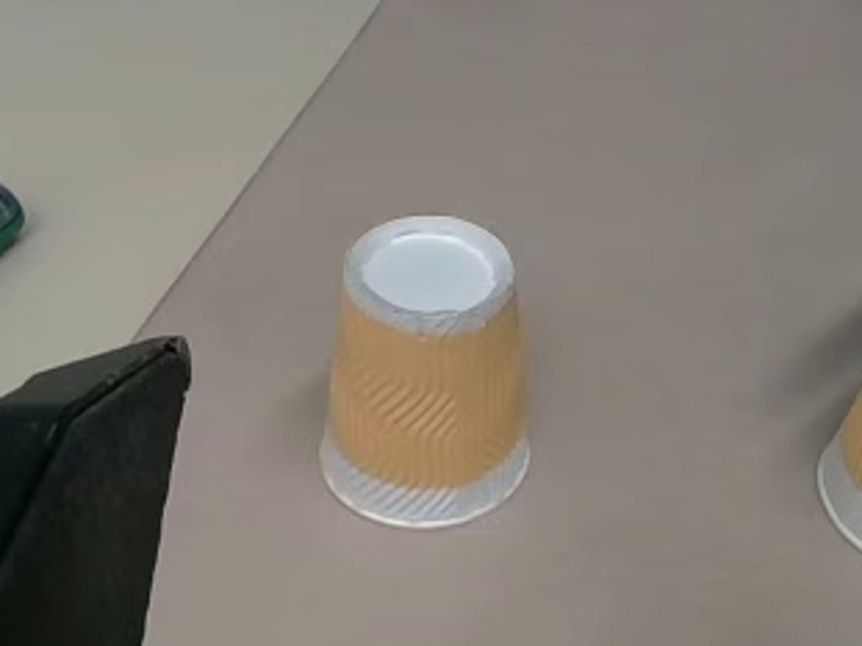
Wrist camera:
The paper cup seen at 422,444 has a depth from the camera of 353 mm.
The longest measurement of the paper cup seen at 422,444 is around 101 mm.
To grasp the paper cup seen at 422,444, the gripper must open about 61 mm.
